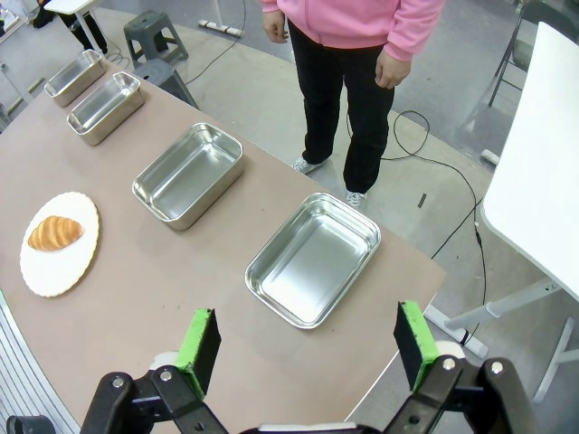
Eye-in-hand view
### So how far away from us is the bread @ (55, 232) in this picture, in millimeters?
approx. 506 millimeters

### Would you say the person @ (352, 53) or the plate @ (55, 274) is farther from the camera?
the person

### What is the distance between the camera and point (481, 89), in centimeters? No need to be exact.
approx. 188 centimeters

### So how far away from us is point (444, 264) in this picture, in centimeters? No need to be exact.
approx. 139 centimeters

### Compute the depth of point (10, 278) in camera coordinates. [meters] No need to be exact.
approx. 0.52 meters

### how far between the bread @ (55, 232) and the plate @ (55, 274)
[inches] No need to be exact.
approx. 3 inches

